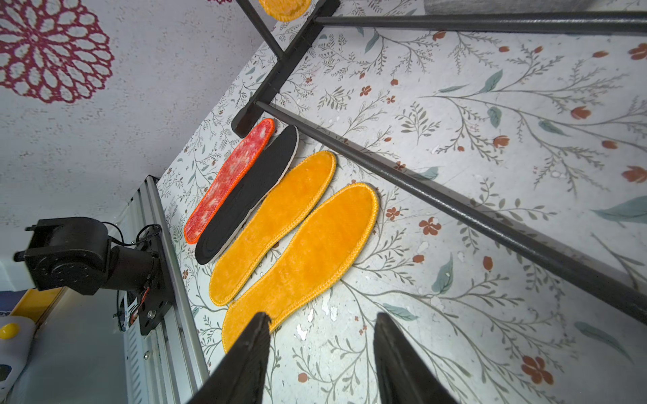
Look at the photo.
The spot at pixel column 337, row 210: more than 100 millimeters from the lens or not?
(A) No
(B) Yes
(B)
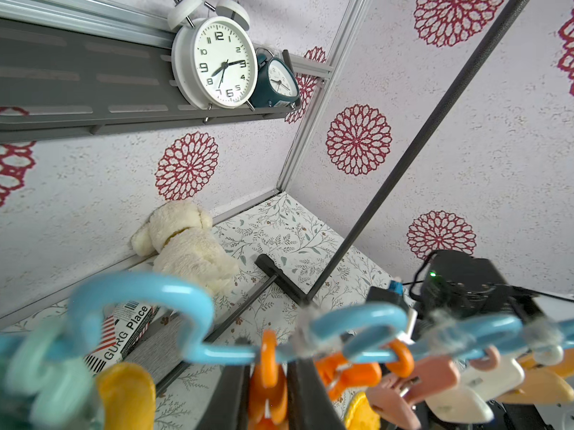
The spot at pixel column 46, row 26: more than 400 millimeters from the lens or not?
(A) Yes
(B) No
(B)
